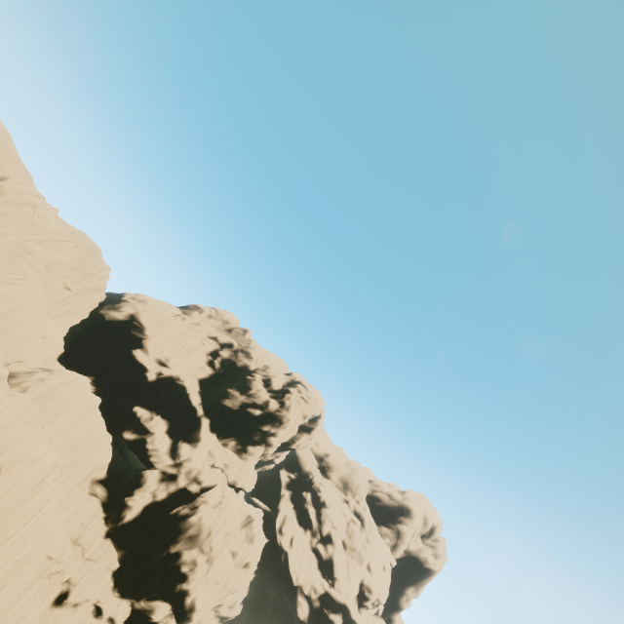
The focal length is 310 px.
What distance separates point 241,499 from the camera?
4181cm

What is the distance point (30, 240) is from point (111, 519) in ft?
102

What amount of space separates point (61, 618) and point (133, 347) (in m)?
29.3

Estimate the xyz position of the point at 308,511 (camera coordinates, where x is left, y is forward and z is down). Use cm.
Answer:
(62, 5688, 3635)

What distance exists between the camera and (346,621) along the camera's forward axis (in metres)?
43.9

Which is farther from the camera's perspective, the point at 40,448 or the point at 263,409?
the point at 263,409

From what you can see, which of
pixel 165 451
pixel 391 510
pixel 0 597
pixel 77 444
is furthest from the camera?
pixel 391 510

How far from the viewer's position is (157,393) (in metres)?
44.9

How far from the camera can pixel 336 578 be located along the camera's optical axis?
48.7 m

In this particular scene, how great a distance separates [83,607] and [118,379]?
2430cm

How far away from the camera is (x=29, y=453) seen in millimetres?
22703

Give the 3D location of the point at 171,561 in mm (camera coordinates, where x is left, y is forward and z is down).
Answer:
(15918, 35250, 28145)

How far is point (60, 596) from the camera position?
92.9ft

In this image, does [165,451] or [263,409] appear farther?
[263,409]

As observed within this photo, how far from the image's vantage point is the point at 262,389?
50.7 metres

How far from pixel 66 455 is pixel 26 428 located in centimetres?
762

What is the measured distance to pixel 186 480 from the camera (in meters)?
38.3

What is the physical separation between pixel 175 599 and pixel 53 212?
46.5 metres

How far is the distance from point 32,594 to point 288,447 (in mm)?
33827

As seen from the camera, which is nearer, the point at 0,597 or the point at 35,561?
the point at 0,597

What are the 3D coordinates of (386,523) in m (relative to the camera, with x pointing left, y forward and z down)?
(-17.91, 74.94, 50.70)

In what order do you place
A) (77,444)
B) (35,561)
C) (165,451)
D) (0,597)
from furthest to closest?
1. (165,451)
2. (77,444)
3. (35,561)
4. (0,597)

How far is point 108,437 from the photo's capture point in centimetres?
3656
